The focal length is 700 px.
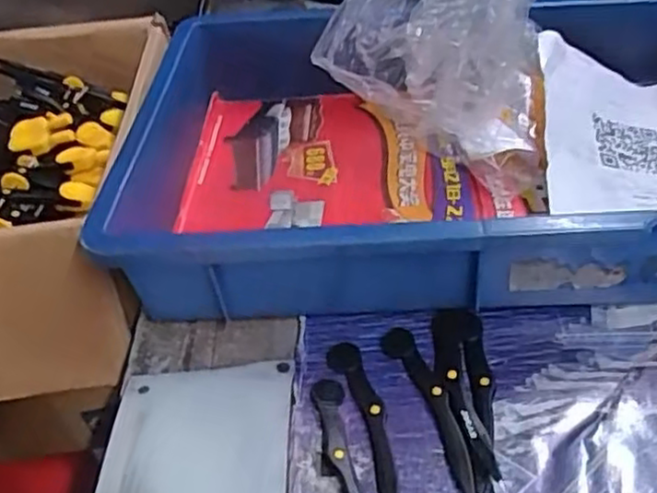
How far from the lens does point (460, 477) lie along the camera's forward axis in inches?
13.59

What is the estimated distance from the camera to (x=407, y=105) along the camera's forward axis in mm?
502

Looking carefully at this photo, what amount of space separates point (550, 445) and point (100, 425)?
35.6 centimetres

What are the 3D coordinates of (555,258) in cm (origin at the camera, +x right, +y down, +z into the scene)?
(12.6, 0.7, 37.9)

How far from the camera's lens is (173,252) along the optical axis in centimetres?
37.7

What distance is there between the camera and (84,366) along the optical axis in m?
0.47

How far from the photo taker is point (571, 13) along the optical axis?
56.0 centimetres

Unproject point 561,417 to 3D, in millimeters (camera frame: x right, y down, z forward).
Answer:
(124, 91, 364)

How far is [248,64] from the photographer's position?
23.16 inches

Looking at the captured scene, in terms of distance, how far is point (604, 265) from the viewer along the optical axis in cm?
38.2

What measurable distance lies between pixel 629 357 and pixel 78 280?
327 mm

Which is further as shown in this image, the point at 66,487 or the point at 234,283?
the point at 66,487

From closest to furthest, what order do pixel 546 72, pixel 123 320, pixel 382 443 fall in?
pixel 382 443 → pixel 123 320 → pixel 546 72

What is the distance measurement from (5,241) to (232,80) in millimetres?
247

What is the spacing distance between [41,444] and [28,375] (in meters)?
0.13

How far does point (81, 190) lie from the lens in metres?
0.50

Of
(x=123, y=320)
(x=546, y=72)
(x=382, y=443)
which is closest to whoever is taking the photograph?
(x=382, y=443)

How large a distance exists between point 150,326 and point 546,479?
0.814ft

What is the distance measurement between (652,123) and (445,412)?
30.1 centimetres

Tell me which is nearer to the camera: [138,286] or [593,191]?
[138,286]

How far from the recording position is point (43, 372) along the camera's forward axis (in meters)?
0.47

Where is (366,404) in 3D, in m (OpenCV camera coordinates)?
(0.021, 0.085, 0.378)

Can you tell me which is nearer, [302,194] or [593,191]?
[593,191]
